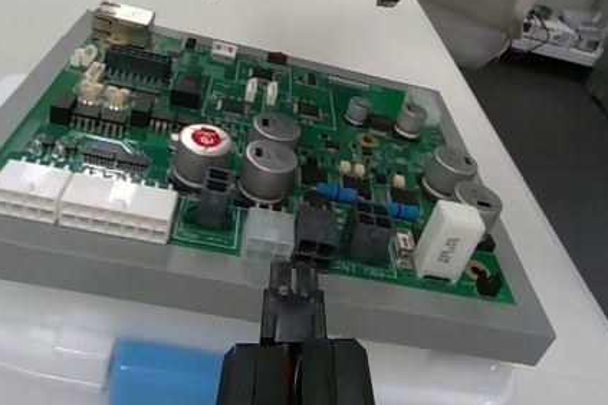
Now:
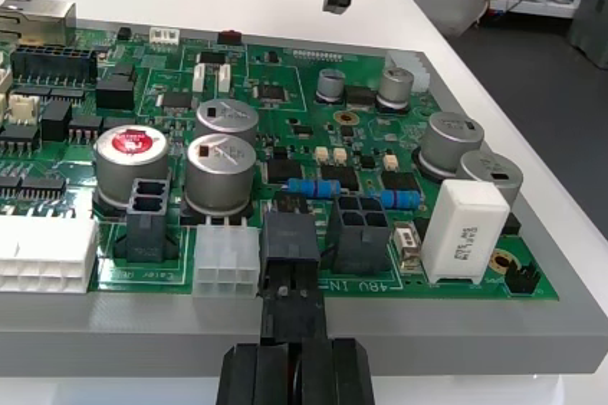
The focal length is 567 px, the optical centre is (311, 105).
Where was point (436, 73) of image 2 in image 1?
[447, 112]
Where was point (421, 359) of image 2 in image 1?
[404, 331]
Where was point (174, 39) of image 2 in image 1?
[232, 53]
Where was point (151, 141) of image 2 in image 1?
[220, 139]
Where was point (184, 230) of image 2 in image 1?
[236, 209]
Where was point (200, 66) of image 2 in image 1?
[253, 80]
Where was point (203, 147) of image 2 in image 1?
[258, 149]
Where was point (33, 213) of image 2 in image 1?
[131, 180]
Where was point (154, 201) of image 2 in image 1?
[221, 185]
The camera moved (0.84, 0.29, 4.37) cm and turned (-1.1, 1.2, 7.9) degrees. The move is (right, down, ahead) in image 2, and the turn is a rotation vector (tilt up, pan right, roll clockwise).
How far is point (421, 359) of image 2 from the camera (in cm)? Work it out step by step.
In image 1: (404, 331)
Lens distortion: small
Corrected for the turn = (404, 331) rotated by (1.1, -1.2, -7.9) degrees = (420, 304)
Shift in y = 304 - 359 = -55 px
Pixels from centre = 304 - 105 = 199 px
Depth = (focal length * move down - pixels from centre * move ahead) / shift = (567 * 0.29 - 199 * 4.37) / (-55) = (164.43 - 869.63) / (-55) = -705.2 / (-55) = 12.8 cm
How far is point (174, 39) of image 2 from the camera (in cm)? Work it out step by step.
In image 1: (232, 53)
Lens distortion: small
Corrected for the turn = (232, 53) rotated by (1.1, -1.2, -7.9) degrees = (213, 54)
Shift in x = 213 - 174 = 39 px
Pixels from centre = 213 - 311 = -98 px
Depth = (focal length * move right - pixels from centre * move ahead) / shift = (567 * 0.84 - (-98) * 4.37) / 39 = (476.28 - (-428.26)) / 39 = 904.54 / 39 = 23.2 cm
